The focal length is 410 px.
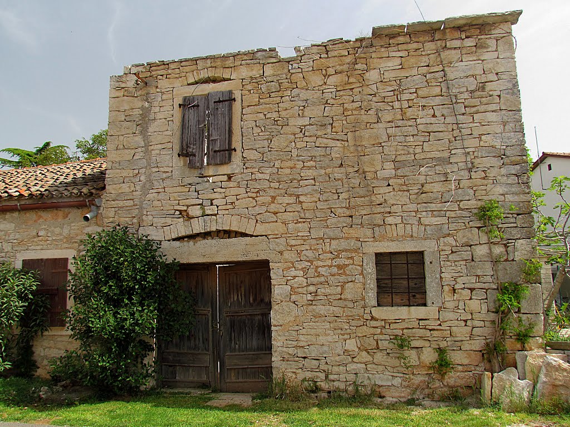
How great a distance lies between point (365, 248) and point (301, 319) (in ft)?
4.81

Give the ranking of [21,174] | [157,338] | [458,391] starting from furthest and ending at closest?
[21,174], [157,338], [458,391]

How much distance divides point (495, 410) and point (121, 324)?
5.20 m

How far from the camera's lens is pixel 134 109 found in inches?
290

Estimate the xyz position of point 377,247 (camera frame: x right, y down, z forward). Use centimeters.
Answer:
(140, 52, 619)

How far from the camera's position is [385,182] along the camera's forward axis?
634 centimetres

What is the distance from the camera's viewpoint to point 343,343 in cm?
605

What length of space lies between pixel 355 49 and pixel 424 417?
5.51m

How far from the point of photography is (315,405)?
5699mm

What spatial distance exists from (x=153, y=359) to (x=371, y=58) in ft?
19.8

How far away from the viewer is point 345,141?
21.5 ft

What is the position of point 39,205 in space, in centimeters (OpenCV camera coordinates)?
(-443, -14, 737)

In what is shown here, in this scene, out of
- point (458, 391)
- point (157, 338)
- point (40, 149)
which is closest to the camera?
point (458, 391)

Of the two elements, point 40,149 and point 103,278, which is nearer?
point 103,278

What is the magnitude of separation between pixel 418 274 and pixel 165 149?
4.65 metres

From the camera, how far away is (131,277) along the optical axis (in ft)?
20.5

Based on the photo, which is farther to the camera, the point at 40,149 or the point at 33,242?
the point at 40,149

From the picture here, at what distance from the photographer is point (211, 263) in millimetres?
7023

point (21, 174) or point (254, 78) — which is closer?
point (254, 78)

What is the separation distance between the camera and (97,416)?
5.38 m

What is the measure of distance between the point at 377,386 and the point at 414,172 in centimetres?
322

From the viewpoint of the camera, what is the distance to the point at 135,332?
6.13m

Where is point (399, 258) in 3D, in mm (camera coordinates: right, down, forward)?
(1746, 689, 6207)
